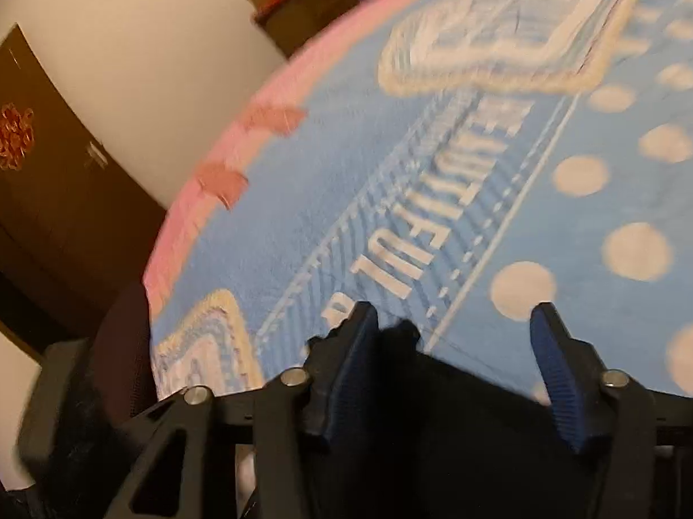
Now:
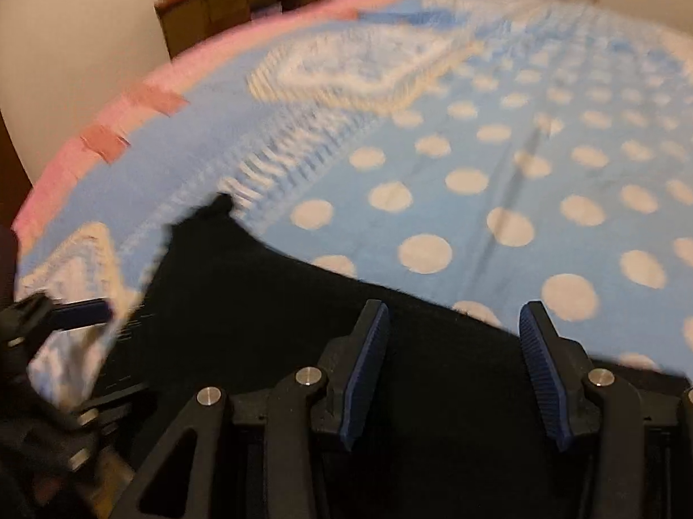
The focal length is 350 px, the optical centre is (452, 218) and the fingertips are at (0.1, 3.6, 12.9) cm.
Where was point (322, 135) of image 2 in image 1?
[497, 138]
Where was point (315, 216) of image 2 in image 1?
[530, 290]
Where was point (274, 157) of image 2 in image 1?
[439, 187]
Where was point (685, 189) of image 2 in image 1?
out of view
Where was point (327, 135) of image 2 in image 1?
[504, 137]
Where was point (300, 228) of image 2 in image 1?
[508, 319]
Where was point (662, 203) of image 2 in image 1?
out of view
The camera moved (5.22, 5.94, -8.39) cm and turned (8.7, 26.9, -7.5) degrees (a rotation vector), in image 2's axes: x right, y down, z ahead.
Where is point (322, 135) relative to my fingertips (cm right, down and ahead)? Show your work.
Match in image 1: (497, 138)
Lens distortion: too large to triangulate
Depth ≈ 31.1 cm
Right of the camera ≈ -12.4 cm
Down from the camera ≈ -8.0 cm
From the fingertips = (right, down, depth) − fingertips = (-12.4, -8.0, 31.1) − (0.1, 3.6, 12.9) = (-12.5, -11.6, 18.2) cm
Between the fingers? no
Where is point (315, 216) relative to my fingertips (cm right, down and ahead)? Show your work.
Match in image 1: (530, 290)
Lens distortion: small
Corrected for the turn = (530, 290) rotated by (-8.7, -26.9, 7.5) degrees = (348, 349)
Shift in y = 349 − 216 = 133 px
Pixels from centre = 349 − 218 = 131 px
Depth = (focal length × move down − pixels from centre × move ahead) ÷ shift = (350 × 5.94 − 131 × (-8.39)) ÷ 133 = (2079 − (-1099.09)) ÷ 133 = 3178.09 ÷ 133 = 23.9 cm
Right of the camera ≈ -9.9 cm
Down from the camera ≈ -0.2 cm
From the fingertips = (right, down, depth) − fingertips = (-9.9, -0.2, 23.9) − (0.1, 3.6, 12.9) = (-10.0, -3.8, 11.0) cm
Between the fingers? no
